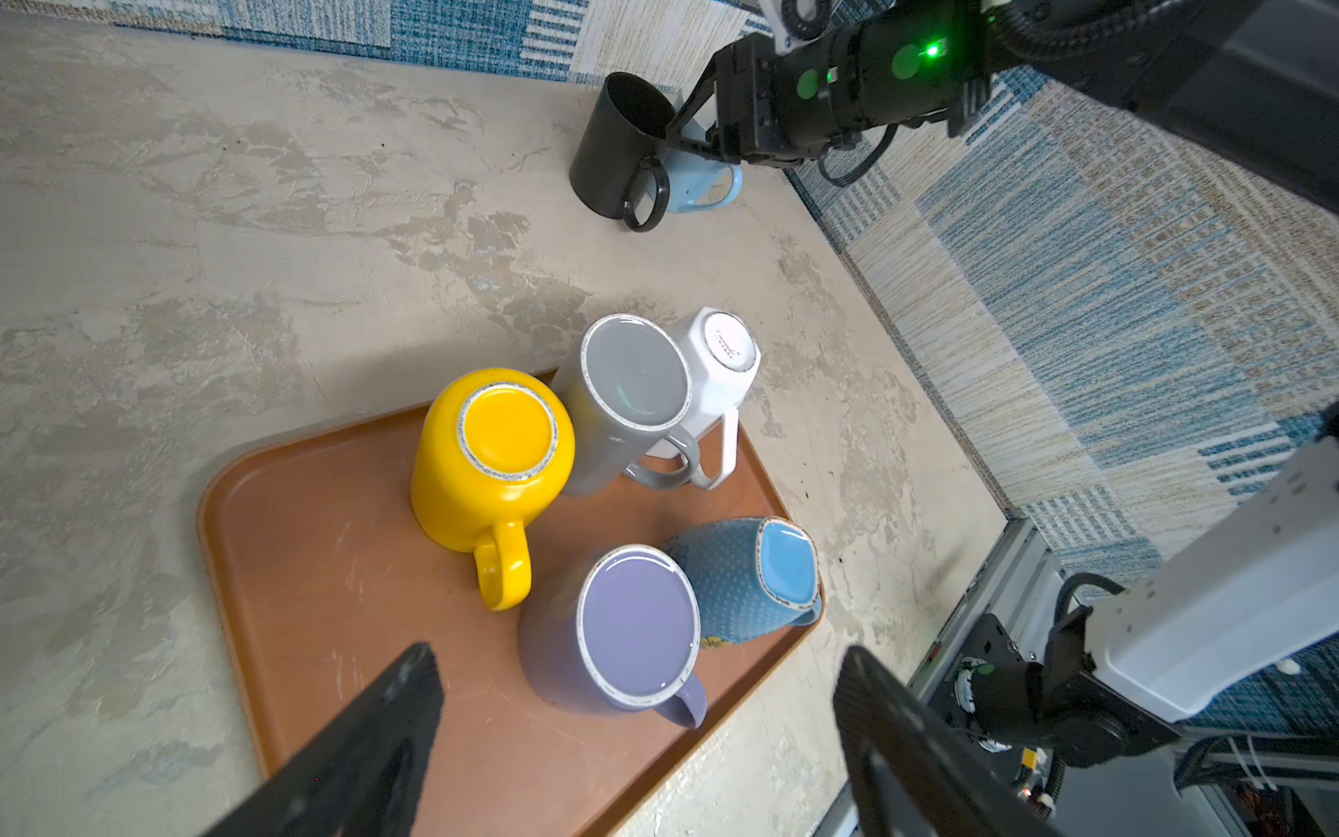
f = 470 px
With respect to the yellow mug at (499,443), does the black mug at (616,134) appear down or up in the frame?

up

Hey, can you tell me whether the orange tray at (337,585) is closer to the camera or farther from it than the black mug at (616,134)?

closer

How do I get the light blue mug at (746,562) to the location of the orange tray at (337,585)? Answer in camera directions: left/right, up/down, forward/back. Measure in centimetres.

23.4 to the left, 0.8 down, 1.4 back

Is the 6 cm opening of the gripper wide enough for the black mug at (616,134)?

Nope.

